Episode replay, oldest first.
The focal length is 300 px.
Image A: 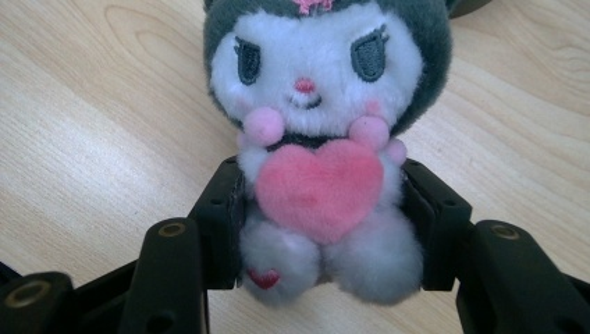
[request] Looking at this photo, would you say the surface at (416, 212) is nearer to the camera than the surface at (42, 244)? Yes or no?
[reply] yes
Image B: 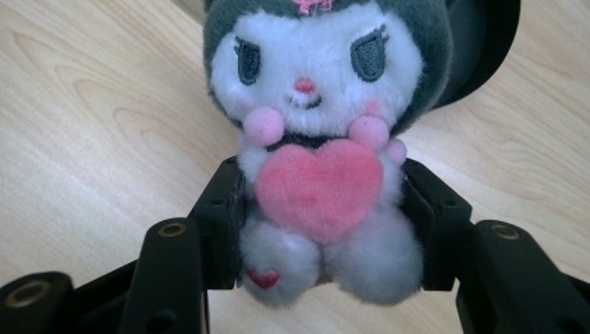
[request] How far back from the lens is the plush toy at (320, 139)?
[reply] 70 mm
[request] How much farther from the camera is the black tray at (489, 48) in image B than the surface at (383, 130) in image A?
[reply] 139 mm
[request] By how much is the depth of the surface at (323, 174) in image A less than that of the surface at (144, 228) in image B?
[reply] 122 mm
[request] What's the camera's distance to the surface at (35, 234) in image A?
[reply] 156 mm
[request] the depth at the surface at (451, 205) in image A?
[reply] 74 mm
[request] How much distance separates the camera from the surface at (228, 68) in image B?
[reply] 71 mm
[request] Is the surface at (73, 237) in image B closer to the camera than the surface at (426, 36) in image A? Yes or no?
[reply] no
